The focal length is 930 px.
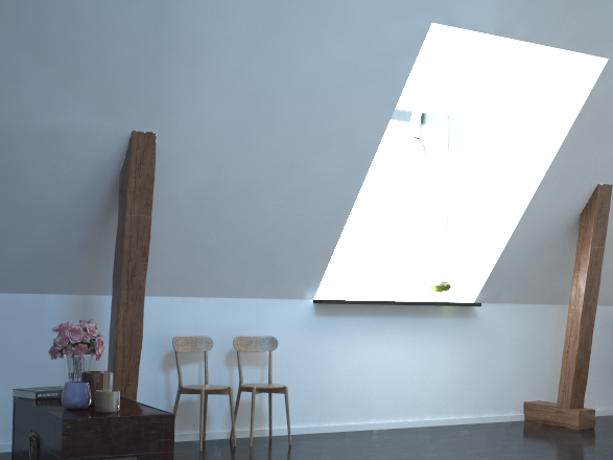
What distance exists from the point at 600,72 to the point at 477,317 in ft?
7.01

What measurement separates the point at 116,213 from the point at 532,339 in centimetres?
372

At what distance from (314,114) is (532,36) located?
147 cm

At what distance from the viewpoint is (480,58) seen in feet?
20.4

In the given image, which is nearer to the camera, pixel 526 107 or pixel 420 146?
pixel 526 107

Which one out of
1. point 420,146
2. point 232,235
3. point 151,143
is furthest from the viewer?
point 420,146

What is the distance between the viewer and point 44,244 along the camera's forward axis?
5.51 m

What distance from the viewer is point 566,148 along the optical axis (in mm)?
6556

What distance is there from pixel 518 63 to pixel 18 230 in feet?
11.3

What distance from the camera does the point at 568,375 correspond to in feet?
23.1

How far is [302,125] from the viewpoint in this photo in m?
5.63

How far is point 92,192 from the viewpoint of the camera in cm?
540

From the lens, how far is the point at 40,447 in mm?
3633

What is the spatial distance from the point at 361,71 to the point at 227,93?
32.5 inches

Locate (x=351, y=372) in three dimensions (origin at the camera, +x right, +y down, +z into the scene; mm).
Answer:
(328, 1041, 6713)

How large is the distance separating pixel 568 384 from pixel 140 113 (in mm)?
3923

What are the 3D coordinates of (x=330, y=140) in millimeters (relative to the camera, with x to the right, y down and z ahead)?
(150, -551, 5773)

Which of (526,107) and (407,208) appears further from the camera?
(407,208)

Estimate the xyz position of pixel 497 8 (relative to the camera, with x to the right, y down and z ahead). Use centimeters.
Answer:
(115, -132, 560)

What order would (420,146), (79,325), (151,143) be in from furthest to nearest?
(420,146) > (151,143) > (79,325)

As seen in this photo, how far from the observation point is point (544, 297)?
24.8 feet

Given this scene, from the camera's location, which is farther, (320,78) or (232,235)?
(232,235)

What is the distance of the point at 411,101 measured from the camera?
24.1ft
